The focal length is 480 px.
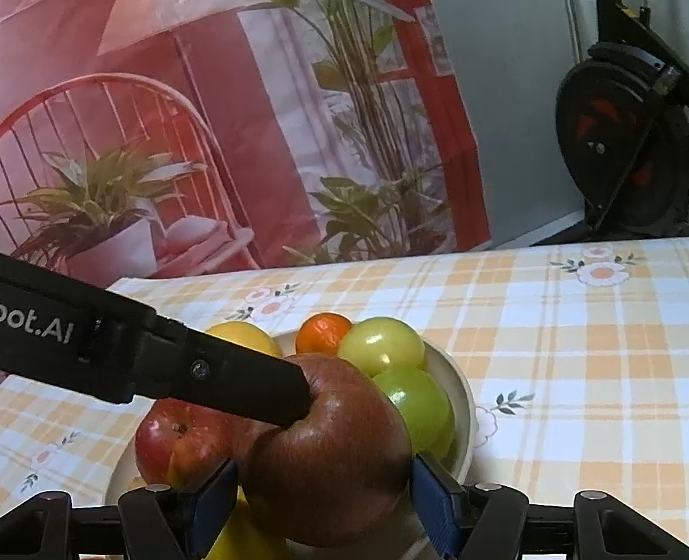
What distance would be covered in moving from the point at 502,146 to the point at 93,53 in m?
1.097

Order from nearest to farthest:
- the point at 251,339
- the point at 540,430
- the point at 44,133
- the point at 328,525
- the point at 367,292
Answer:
the point at 328,525 < the point at 540,430 < the point at 251,339 < the point at 367,292 < the point at 44,133

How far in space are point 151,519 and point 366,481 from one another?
62 mm

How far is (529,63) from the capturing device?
1.263 meters

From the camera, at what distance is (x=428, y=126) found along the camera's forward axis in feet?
2.940

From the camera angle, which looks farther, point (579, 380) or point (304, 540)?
point (579, 380)

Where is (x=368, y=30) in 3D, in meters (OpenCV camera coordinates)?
(0.047, -0.455, 0.796)

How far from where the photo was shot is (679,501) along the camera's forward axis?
14.5 centimetres

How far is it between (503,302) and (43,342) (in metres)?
0.289

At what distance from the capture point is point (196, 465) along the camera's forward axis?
167 millimetres

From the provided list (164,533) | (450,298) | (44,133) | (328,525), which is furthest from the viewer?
(44,133)

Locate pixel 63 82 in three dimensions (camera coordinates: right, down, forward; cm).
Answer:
(-39.8, -30.4, 57.7)

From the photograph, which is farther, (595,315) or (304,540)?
(595,315)

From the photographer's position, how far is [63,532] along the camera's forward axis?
0.063 metres

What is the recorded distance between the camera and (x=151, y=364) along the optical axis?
91 mm

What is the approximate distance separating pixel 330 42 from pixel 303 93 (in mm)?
109

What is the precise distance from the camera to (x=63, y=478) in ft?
0.929

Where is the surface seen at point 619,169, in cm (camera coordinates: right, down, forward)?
(70.7, -30.9, 108.9)

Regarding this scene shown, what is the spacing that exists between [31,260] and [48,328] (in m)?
0.687

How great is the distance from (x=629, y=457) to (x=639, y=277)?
0.158 m

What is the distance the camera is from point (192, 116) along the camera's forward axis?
0.695 m

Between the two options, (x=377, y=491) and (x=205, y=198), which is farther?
(x=205, y=198)

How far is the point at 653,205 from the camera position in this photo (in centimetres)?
104.1
